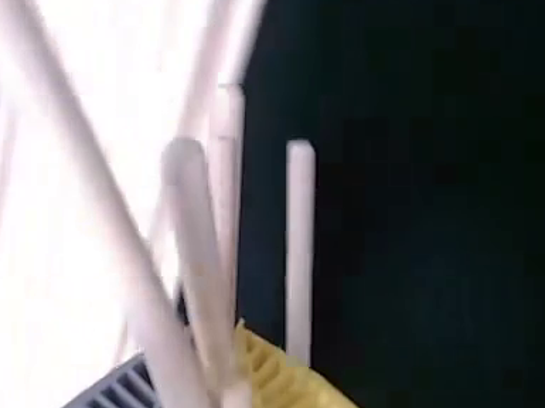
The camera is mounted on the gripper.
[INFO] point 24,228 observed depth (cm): 15.4
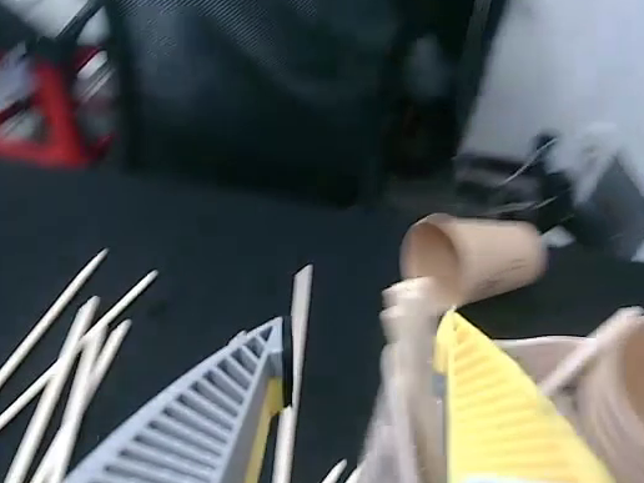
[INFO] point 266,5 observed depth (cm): 66.8
